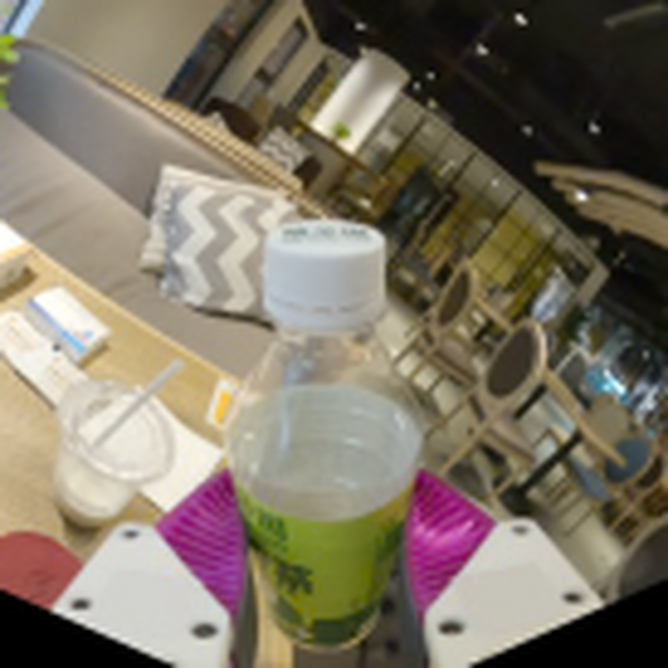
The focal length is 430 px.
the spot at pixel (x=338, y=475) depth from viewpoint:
9.2 cm
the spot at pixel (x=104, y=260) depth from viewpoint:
98.6 cm
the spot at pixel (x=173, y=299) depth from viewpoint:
105.8 cm
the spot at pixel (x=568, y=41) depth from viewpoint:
238.9 cm
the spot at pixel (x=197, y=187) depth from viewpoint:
119.4 cm
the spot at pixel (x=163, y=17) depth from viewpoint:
204.7 cm
